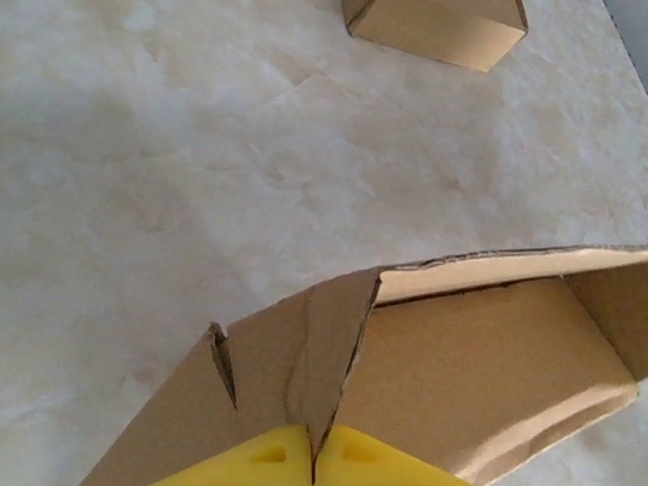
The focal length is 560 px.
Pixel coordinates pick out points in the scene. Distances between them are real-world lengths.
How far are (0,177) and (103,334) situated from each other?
0.09 meters

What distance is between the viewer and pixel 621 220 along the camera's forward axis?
53.9cm

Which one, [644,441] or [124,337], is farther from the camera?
[644,441]

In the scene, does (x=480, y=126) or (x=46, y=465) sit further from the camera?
(x=480, y=126)

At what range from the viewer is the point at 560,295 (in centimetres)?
18.9

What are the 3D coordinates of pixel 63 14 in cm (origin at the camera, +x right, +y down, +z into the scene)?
(-14.5, -12.7, 30.7)

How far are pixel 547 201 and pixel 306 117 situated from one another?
23.6cm

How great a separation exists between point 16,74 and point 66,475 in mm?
197

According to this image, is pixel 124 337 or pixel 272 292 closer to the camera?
pixel 124 337

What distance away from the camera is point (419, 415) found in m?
0.13

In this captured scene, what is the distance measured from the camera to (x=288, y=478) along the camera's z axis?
0.236 feet

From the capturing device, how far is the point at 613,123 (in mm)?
600

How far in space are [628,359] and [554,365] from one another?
0.140 ft

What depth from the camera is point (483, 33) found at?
453mm

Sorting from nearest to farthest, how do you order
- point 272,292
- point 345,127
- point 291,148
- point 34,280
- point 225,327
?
1. point 34,280
2. point 225,327
3. point 272,292
4. point 291,148
5. point 345,127

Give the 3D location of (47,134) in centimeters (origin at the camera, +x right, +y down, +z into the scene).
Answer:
(-14.0, -5.5, 27.9)

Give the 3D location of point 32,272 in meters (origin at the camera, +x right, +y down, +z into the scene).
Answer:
(-0.134, 0.014, 0.253)

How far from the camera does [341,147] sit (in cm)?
38.1

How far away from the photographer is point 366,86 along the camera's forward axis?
0.42 metres

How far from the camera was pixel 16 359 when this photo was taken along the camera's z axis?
23.7cm

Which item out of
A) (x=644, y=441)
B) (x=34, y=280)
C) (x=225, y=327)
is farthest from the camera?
(x=644, y=441)

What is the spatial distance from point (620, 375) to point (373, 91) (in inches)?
11.19
